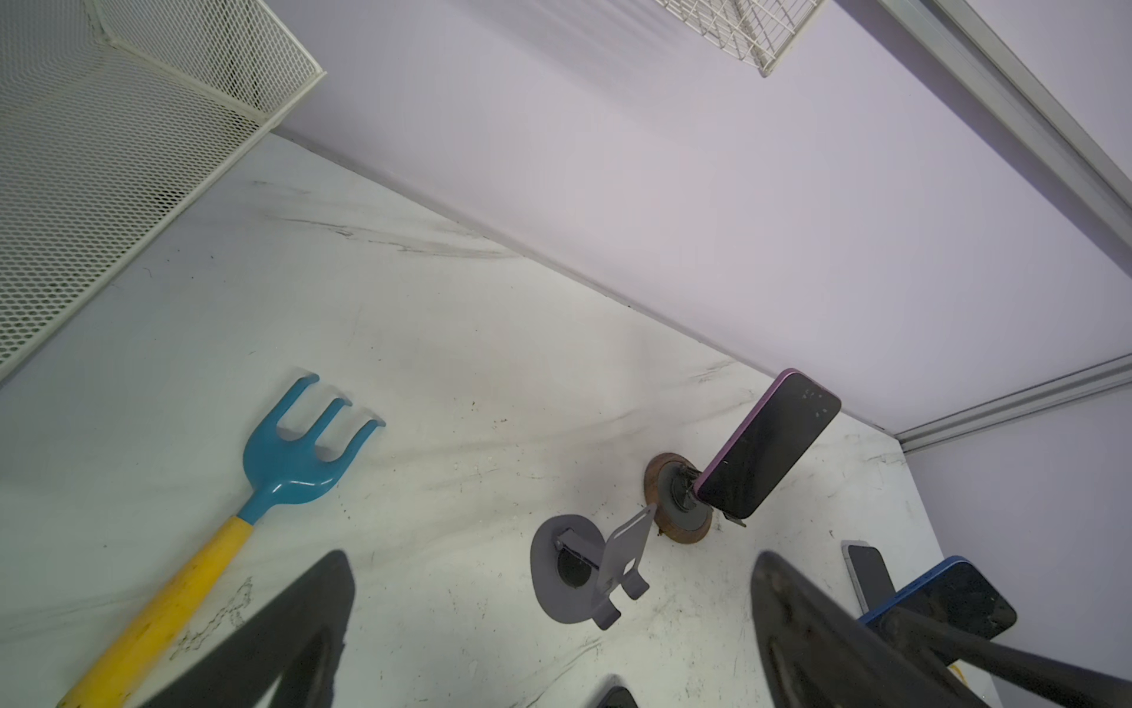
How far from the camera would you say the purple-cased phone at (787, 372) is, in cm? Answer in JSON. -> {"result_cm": 35.2}
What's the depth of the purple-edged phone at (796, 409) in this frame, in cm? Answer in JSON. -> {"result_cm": 36.2}
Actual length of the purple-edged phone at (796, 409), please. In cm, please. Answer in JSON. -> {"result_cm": 14.4}
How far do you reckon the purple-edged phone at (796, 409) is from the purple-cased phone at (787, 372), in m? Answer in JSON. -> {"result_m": 0.036}
